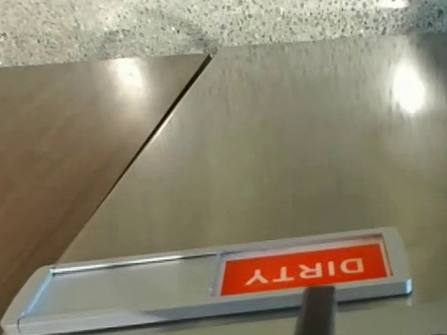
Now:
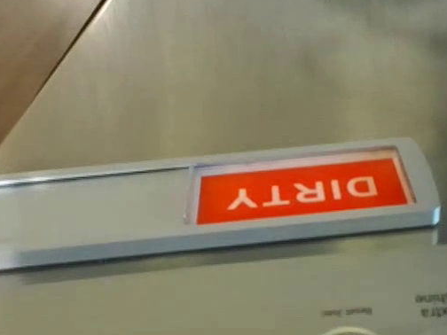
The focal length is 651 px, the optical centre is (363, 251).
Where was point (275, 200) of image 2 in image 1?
[282, 277]
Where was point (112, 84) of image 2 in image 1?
[161, 193]
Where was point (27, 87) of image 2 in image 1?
[94, 197]
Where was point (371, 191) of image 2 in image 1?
[359, 269]
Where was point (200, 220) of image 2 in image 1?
[223, 292]
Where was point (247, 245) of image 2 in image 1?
[258, 311]
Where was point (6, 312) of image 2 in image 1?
out of view
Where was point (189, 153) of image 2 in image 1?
[219, 245]
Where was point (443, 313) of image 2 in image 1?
out of view
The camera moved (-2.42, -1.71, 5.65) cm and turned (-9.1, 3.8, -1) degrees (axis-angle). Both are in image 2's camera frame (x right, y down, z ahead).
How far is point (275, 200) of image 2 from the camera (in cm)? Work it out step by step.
In image 1: (282, 277)
Lens distortion: small
Corrected for the turn = (282, 277) rotated by (9.1, -3.8, 1) degrees = (237, 171)
Shift in x = 237 - 275 = -38 px
Pixels from centre = 237 - 363 = -126 px
Depth = (focal length * move right - pixels from centre * move ahead) / shift = (651 * (-2.42) - (-126) * 5.65) / (-38) = (-1575.42 - (-711.9)) / (-38) = -863.52 / (-38) = 22.7 cm
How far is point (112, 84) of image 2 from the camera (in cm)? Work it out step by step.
In image 1: (161, 193)
Lens distortion: small
Corrected for the turn = (161, 193) rotated by (9.1, -3.8, 1) degrees = (108, 80)
Shift in x = 108 - 112 = -4 px, too small to triangulate
Estimated depth ~ 33.2 cm
